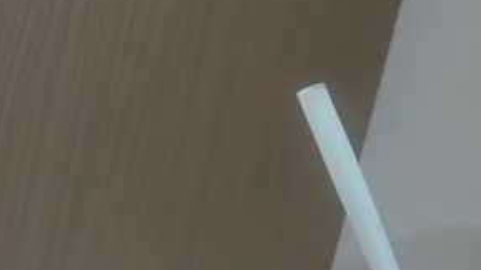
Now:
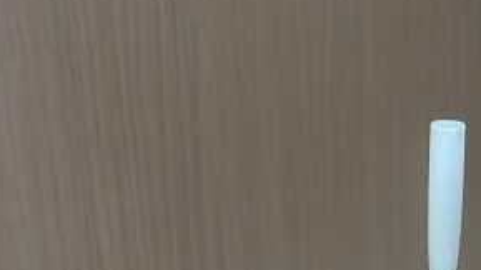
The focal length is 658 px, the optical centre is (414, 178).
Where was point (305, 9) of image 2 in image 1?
[2, 15]
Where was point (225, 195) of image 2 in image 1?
out of view
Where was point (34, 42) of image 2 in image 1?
out of view
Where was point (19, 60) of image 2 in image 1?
out of view
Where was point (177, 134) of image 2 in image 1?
out of view
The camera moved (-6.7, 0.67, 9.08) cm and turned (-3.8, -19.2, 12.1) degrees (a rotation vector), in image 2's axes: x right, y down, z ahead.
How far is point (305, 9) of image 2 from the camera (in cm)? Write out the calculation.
Match in image 1: (2, 15)
Lens distortion: too large to triangulate
Depth ≈ 36.9 cm
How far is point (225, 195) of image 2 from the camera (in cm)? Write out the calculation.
Match in image 1: out of view, so can't triangulate
Depth ≈ 34.9 cm
